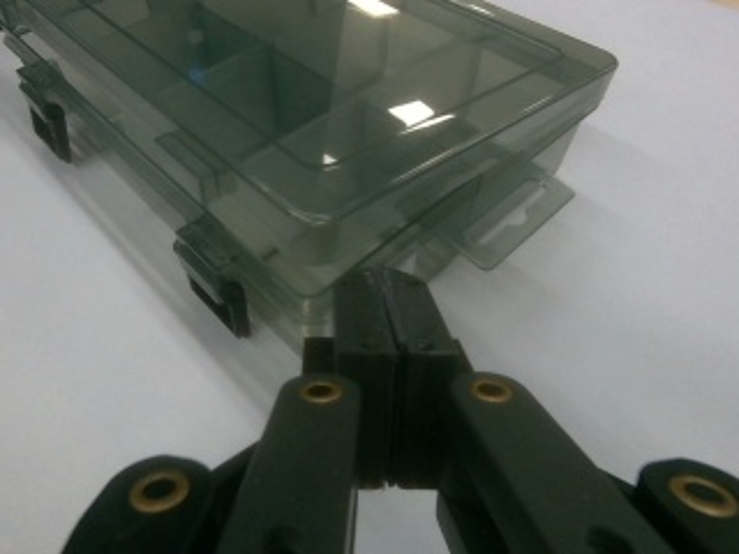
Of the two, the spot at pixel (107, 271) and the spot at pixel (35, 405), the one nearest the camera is the spot at pixel (35, 405).
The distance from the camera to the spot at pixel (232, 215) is 5 in.
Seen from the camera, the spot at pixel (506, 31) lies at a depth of 7 in.
